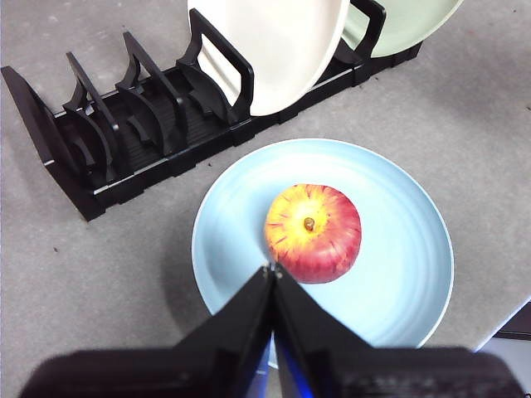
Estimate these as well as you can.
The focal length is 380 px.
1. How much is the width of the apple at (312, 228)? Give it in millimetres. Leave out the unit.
72
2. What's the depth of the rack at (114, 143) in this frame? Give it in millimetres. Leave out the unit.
293
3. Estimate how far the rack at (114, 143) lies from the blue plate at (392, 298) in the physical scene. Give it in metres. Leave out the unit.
0.247
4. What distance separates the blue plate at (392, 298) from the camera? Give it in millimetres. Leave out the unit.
294
